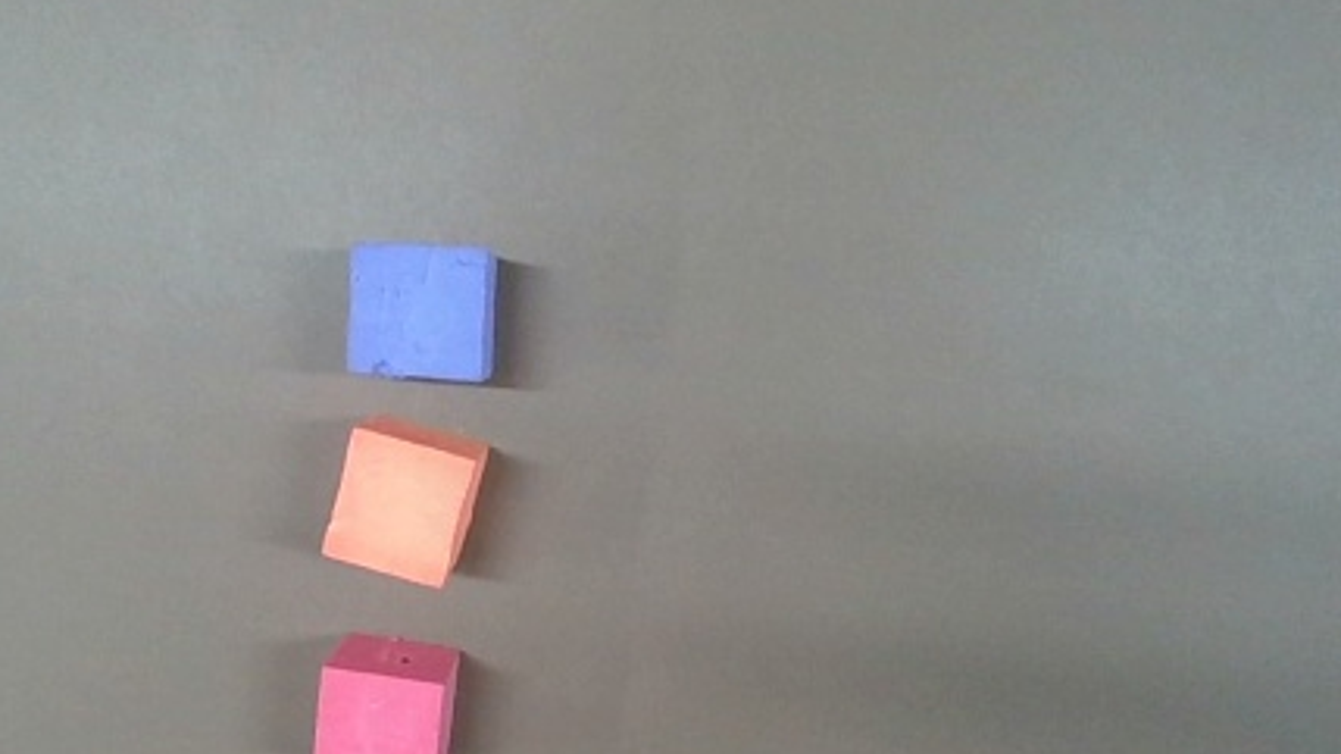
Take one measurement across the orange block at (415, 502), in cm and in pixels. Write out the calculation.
True span ≈ 6.1 cm
Opposite edges: (341, 484), (468, 516)
Span in the image = √((468 - 341)² + (516 - 484)²) = 131 px
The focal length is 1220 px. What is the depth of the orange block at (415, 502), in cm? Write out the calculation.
Depth = focal length × true span / span in the image = 1220 × 6.1 / 131 = 56.8 cm
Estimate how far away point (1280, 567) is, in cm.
59.0
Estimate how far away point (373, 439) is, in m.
0.560
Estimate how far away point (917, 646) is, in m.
0.612
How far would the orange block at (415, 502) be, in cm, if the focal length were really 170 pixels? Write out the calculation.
Depth = focal length × true span / span in the image = 170 × 6.1 / 131 = 7.9 cm
